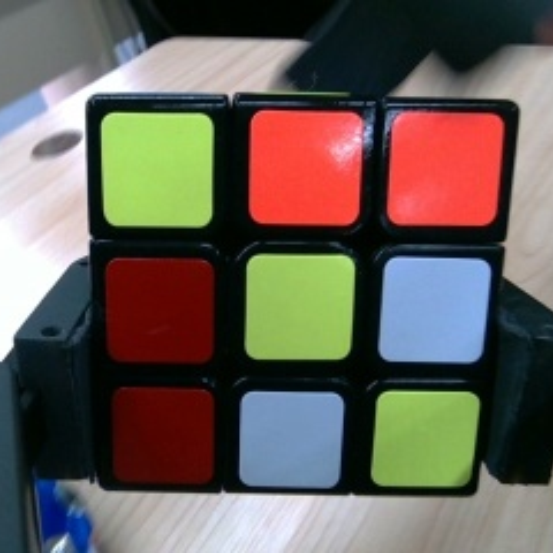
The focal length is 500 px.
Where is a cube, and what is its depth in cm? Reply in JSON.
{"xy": [298, 289], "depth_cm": 7.7}
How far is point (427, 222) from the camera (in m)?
0.075
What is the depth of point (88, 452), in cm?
7.8
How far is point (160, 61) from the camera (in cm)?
57.4
